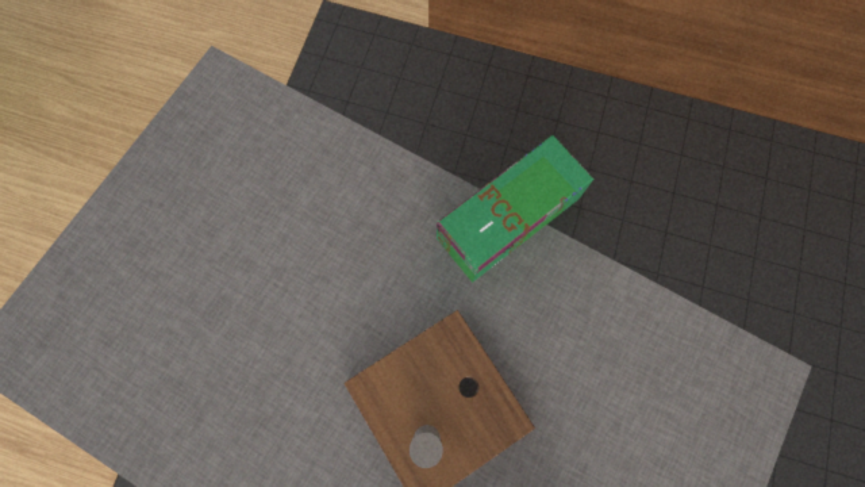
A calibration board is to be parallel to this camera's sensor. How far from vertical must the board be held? 74°
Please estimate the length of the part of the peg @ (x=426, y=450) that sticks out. 6 cm
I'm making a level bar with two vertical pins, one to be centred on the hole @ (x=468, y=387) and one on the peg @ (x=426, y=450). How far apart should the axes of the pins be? 3 cm
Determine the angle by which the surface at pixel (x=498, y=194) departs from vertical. 90°
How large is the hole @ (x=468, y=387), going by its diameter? 1 cm
